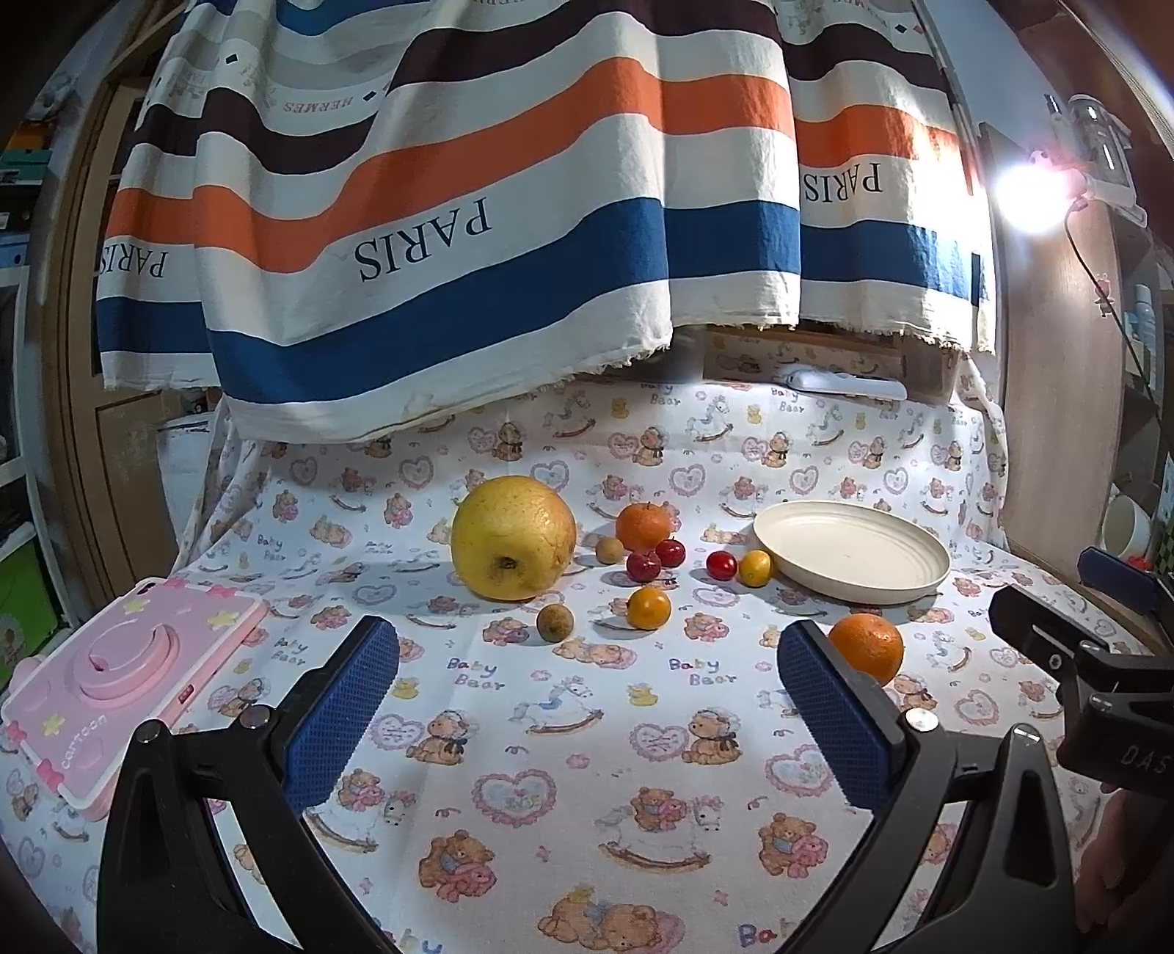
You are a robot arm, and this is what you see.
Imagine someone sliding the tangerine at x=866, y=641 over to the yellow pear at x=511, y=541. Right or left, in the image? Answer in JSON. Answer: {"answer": "left"}
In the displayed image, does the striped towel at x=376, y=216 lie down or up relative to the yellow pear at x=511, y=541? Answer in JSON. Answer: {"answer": "up"}
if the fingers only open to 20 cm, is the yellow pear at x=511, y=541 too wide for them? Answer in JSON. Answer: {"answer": false}
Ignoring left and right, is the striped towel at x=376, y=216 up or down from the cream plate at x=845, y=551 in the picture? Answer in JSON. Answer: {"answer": "up"}
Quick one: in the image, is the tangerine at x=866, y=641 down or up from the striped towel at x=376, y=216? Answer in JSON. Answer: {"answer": "down"}
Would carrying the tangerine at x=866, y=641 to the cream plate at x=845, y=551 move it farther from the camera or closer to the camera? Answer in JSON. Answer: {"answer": "farther"}
